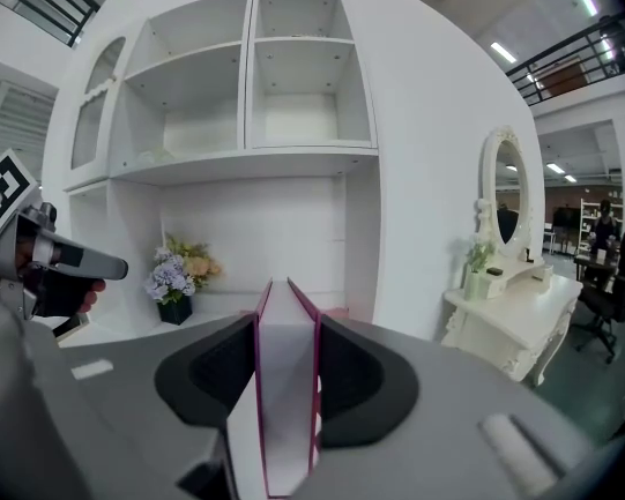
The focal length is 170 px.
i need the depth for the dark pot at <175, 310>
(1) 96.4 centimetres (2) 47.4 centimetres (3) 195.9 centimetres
(2) 47.4 centimetres
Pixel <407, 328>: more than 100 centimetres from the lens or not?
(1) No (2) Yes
(1) No
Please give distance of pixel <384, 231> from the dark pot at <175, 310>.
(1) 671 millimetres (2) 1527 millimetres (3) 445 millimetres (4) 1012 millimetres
(1) 671 millimetres
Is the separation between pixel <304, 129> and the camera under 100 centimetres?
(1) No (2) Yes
(2) Yes
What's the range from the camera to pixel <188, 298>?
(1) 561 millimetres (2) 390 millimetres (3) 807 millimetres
(1) 561 millimetres
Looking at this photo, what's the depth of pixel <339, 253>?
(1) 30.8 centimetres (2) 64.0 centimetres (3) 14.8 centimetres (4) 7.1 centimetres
(2) 64.0 centimetres
